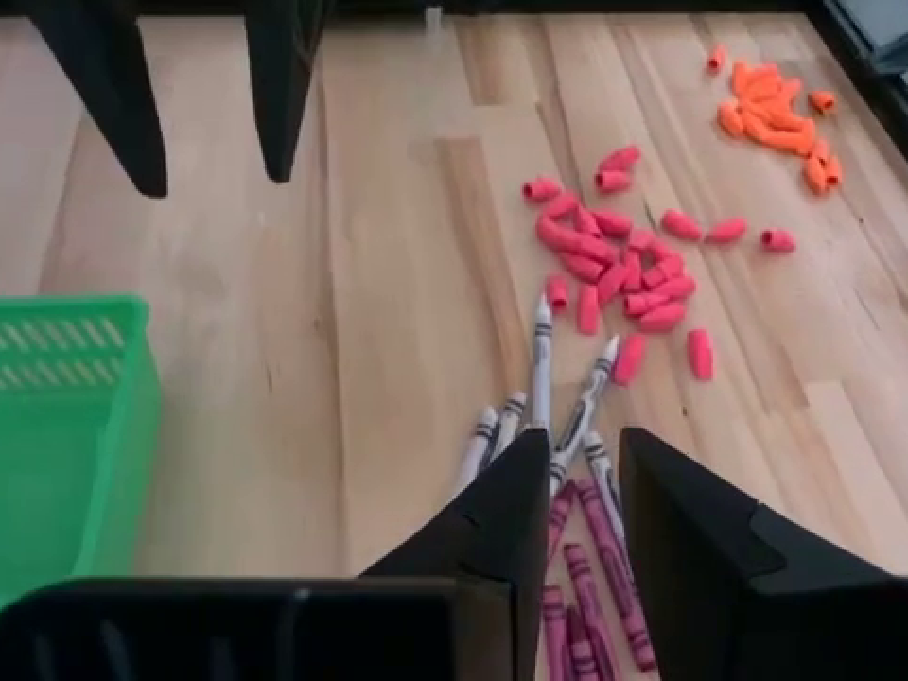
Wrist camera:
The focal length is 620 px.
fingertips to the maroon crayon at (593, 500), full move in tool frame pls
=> Right: 0.016 m, down: 0.102 m, forward: 0.131 m.
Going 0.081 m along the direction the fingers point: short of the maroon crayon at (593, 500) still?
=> Yes.
